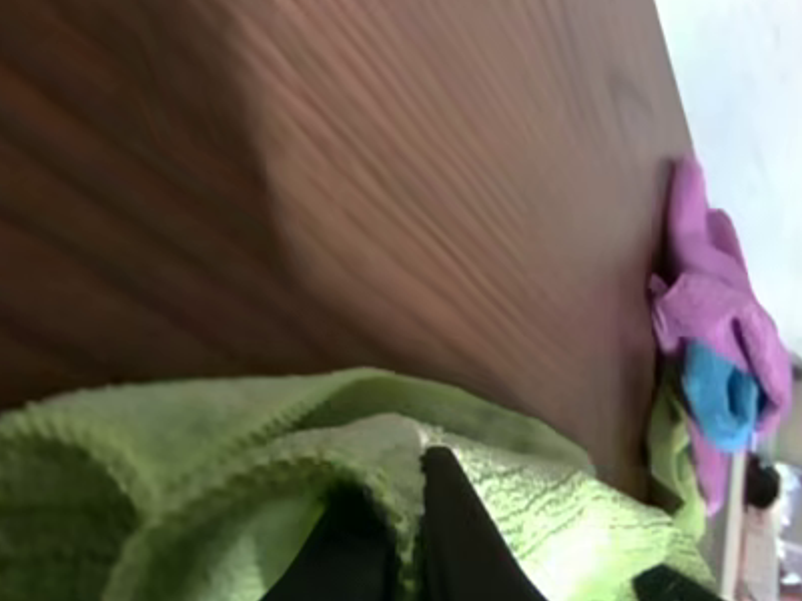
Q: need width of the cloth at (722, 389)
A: 0.065 m
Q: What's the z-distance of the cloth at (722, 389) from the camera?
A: 0.470 m
